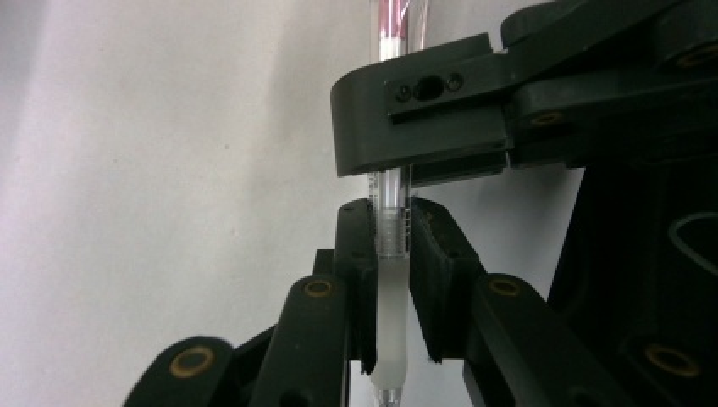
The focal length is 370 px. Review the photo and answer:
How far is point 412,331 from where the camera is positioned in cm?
14.5

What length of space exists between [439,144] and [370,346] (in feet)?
0.134

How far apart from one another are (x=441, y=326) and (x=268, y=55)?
122 millimetres

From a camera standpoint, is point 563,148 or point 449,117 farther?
point 563,148

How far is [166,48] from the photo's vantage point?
145 mm

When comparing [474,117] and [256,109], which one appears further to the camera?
[256,109]

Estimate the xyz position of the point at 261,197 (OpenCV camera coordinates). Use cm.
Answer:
(-3.8, -0.2, 14.7)

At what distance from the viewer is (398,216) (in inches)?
3.47

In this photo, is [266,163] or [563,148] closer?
[563,148]

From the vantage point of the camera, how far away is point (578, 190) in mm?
150

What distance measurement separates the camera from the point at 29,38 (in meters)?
0.144

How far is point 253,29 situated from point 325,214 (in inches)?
3.12

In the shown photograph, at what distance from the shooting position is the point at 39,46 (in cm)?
14.4

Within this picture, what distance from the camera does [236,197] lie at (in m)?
0.147

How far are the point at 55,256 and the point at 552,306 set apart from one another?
0.205 metres

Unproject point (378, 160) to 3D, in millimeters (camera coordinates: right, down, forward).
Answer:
(4, -8, 68)

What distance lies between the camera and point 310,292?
0.067 metres

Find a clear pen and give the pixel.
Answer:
[390, 280]
